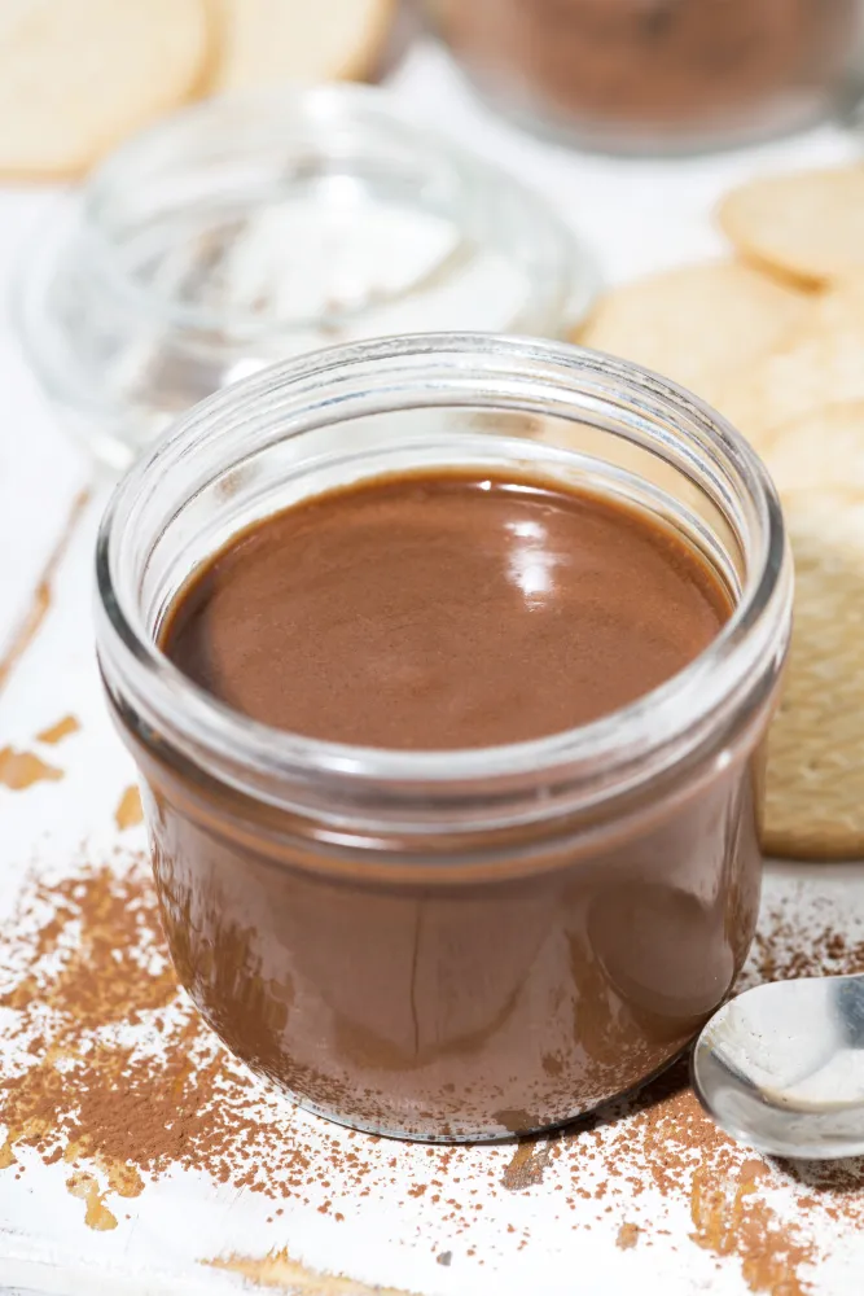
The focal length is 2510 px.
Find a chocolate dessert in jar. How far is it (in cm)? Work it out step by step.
Pixel: (447, 723)
Edge pixels: (434, 335), (473, 1138)
Apparent span = sqrt((473 - 434)^2 + (1138 - 335)^2) = 804 px
Real span: about 9.7 cm
Depth = focal length * real span / apparent span = 2510 * 9.7 / 804 = 30.3 cm
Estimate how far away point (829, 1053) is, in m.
0.313
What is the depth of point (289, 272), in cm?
48.1
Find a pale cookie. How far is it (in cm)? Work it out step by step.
Pixel: (696, 322)
Edge pixels: (582, 332), (810, 309)
Apparent span = sqrt((810 - 582)^2 + (332 - 309)^2) = 229 px
Real span: about 4.0 cm
Depth = focal length * real span / apparent span = 2510 * 4.0 / 229 = 43.8 cm
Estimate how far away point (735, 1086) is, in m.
0.308
